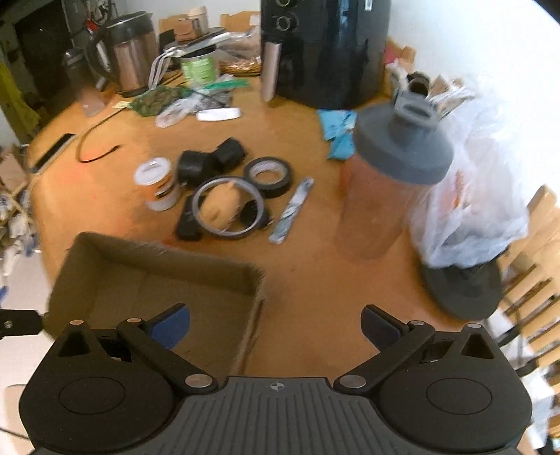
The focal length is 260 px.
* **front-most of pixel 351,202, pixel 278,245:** pixel 351,202
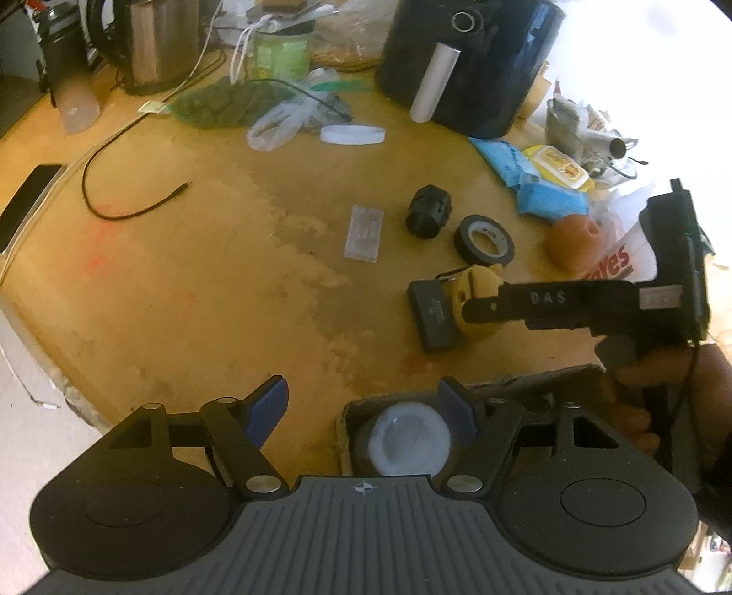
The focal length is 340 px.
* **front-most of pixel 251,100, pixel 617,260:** pixel 617,260
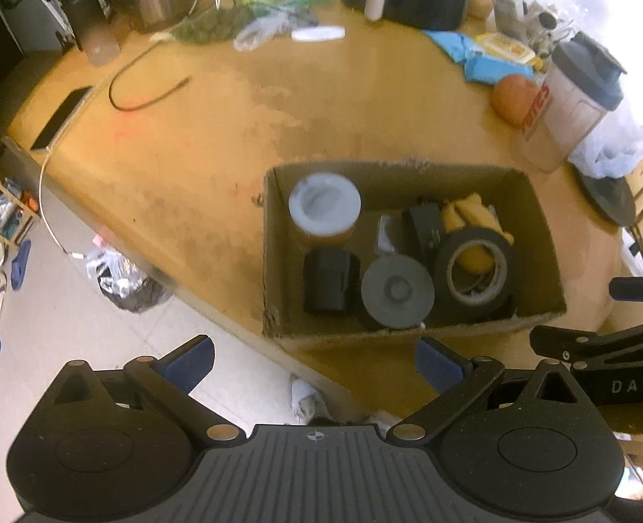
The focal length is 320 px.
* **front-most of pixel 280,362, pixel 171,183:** pixel 280,362
